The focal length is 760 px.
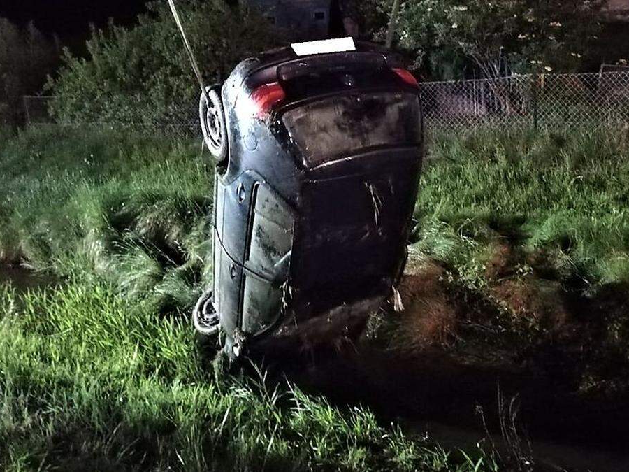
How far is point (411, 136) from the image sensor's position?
4027mm

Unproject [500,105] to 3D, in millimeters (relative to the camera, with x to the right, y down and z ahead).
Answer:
(2283, -1600, 9234)

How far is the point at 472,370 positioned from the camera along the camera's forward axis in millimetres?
5101

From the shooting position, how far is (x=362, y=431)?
4.14m

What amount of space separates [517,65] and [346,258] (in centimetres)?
662

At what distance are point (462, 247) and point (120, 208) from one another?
12.8 feet

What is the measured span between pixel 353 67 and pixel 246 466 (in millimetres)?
2048

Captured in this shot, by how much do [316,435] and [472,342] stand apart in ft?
5.69

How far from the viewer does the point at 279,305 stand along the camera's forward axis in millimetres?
4365

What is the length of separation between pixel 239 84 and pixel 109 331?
253 centimetres

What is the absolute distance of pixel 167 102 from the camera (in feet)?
37.0

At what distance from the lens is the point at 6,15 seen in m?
17.8

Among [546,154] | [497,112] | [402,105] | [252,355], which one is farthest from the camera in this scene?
[497,112]

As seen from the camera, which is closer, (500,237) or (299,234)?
(299,234)

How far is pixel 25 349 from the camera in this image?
507cm

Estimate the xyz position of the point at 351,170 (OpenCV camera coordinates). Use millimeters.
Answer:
(192, -334, 3884)

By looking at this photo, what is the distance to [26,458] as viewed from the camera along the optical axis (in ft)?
12.0

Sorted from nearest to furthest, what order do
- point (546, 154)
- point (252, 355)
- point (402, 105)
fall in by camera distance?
point (402, 105) → point (252, 355) → point (546, 154)

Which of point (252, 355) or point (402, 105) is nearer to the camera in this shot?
point (402, 105)

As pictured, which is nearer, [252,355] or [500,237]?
[252,355]

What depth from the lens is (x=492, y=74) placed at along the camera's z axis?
10484 millimetres

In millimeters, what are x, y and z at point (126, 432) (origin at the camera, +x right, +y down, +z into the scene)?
(-981, 1024, 4002)

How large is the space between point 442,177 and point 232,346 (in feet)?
10.9
